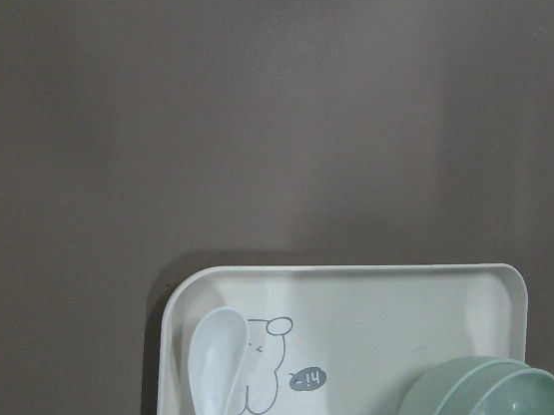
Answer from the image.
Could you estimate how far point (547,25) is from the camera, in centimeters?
Approx. 41.7 centimeters
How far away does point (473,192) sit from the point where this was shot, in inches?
Approx. 15.0 inches
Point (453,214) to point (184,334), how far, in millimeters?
Approx. 230 millimeters
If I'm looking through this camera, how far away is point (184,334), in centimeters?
Approx. 27.7 centimeters
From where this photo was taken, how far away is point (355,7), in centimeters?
Approx. 32.8 centimeters
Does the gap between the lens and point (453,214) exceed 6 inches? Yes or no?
Yes
